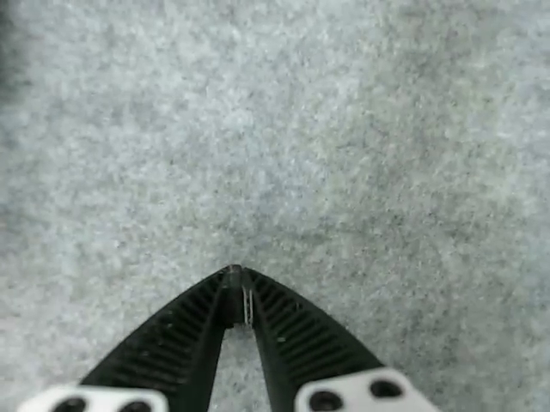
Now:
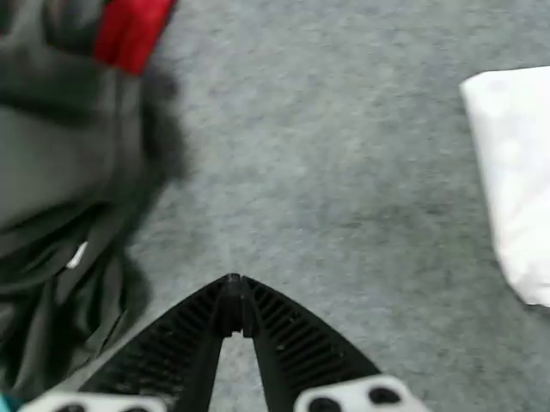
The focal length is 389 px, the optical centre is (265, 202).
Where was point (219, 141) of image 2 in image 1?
[87, 35]
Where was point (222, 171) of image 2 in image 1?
[83, 99]
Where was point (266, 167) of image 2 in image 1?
[176, 110]
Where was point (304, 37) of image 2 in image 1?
out of view
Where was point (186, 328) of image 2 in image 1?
on the gripper
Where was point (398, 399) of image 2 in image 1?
on the gripper
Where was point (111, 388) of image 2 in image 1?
on the gripper
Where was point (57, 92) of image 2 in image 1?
out of view
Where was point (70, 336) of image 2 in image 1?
out of view
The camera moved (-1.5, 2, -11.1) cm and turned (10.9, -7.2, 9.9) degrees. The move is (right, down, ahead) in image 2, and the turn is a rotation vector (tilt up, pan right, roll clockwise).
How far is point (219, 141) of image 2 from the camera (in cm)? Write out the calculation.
Same point in image 1: (87, 35)
Lens distortion: small
Without the rotation = (87, 35) rotated by (-10.9, 7.2, -9.9) degrees = (133, 148)
Parallax in x = 133 - 219 = -86 px
Pixels from centre = 133 - 265 = -132 px
Depth = (focal length * move right - pixels from centre * move ahead) / parallax = (389 * (-1.5) - (-132) * (-11.1)) / (-86) = (-583.5 - 1465.2) / (-86) = -2048.7 / (-86) = 23.8 cm
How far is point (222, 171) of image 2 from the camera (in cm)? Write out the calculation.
Same point in image 1: (83, 99)
Lens distortion: small
Without the rotation = (83, 99) rotated by (-10.9, 7.2, -9.9) degrees = (135, 204)
Parallax in x = 135 - 222 = -87 px
Pixels from centre = 135 - 265 = -130 px
Depth = (focal length * move right - pixels from centre * move ahead) / parallax = (389 * (-1.5) - (-130) * (-11.1)) / (-87) = (-583.5 - 1443) / (-87) = -2026.5 / (-87) = 23.3 cm
